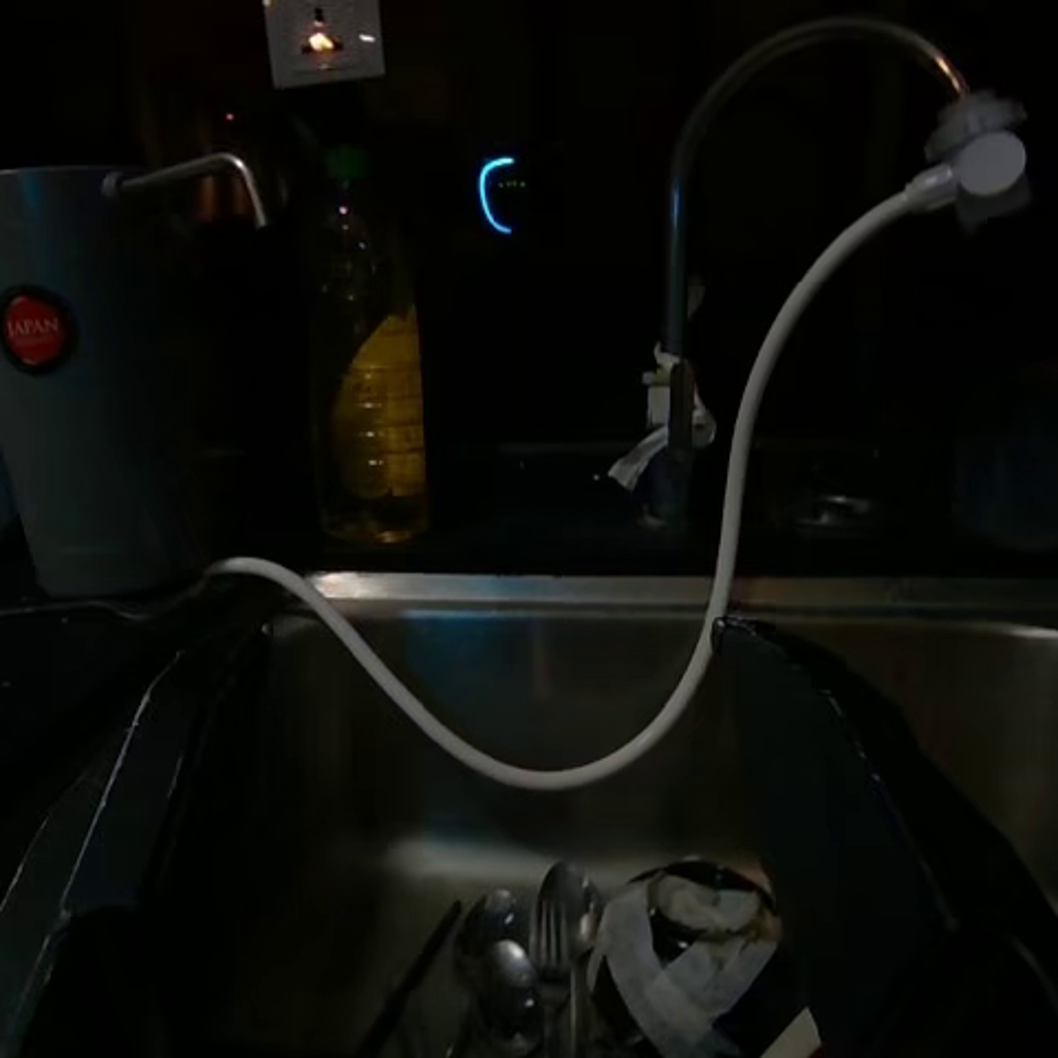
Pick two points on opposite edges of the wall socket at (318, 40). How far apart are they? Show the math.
Actual size ≈ 7.8 cm
Edge pixels: (269, 45), (379, 36)
Size in pixels = √((379 - 269)² + (45 - 36)²) = 110 px
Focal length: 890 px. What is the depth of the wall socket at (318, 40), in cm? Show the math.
Distance from the camera = focal length · actual size / size in pixels = 890 · 7.8 / 110 = 63.1 cm
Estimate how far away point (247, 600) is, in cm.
55.1
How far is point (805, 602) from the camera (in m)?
0.537
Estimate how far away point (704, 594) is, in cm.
55.1
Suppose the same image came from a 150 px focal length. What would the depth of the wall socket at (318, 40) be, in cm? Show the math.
Distance from the camera = focal length · actual size / size in pixels = 150 · 7.8 / 110 = 10.6 cm
